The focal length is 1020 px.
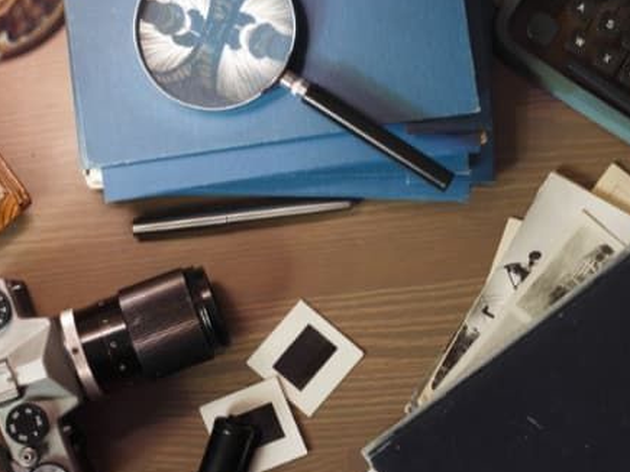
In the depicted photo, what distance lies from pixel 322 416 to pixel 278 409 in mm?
37

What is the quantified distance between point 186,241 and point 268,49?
0.19m

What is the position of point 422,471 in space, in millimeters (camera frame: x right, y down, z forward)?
(87, 191, 827)

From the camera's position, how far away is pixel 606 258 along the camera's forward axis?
2.80ft

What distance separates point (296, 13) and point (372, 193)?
0.16 meters

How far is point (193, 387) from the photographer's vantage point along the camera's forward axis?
0.87 metres

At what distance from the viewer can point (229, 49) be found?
784mm

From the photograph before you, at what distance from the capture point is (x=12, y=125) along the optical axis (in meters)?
0.88

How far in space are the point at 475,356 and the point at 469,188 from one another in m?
0.14

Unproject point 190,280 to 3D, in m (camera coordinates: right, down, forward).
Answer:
(-0.10, 0.03, 0.81)

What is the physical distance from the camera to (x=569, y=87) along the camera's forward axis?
83 cm

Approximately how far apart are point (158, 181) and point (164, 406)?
195 millimetres

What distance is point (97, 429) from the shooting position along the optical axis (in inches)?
34.3

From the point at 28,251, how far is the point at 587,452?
495 mm

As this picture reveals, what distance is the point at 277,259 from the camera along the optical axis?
0.87m

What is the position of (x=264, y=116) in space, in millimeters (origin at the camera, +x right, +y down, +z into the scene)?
(-39, -92, 791)

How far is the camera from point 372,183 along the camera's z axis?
33.1 inches

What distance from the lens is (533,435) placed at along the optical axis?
82cm
